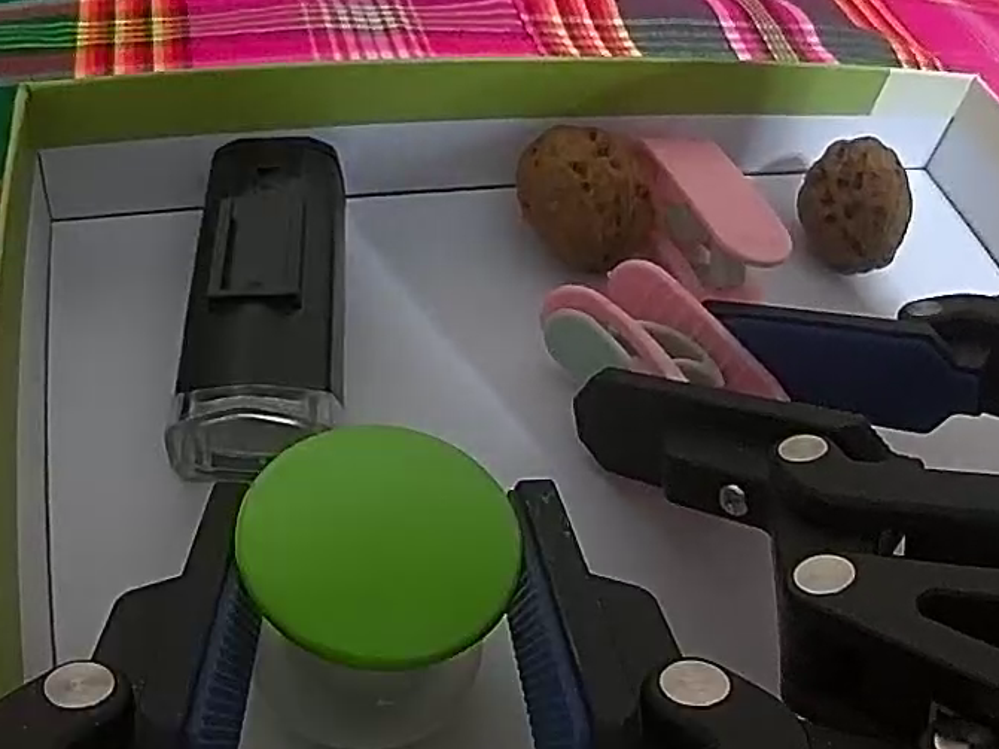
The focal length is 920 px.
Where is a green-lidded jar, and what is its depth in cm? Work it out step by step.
Pixel: (378, 550)
Opposite edges: (256, 611), (521, 559)
Apparent size = √((521 - 256)² + (611 - 559)²) = 270 px
True size ≈ 3.1 cm
Depth = focal length · true size / apparent size = 920 · 3.1 / 270 = 10.6 cm
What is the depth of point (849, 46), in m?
0.28
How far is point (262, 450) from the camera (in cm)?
14.0
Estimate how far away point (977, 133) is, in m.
0.21
